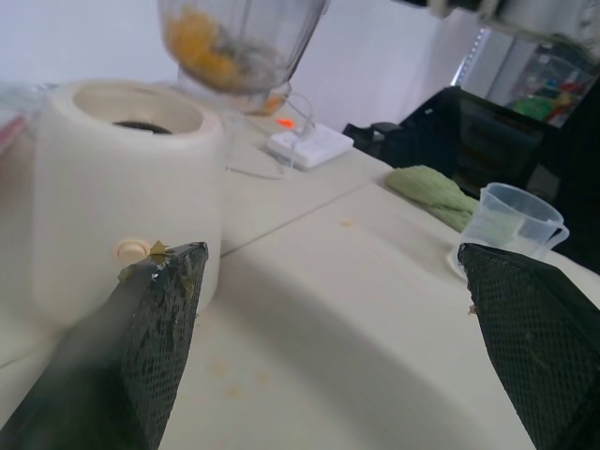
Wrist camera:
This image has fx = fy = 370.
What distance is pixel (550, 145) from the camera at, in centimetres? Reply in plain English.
Approximately 87.7 cm.

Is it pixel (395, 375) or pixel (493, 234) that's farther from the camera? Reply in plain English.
Pixel (493, 234) is further.

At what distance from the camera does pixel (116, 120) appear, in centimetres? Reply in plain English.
Depth: 25.7 cm.

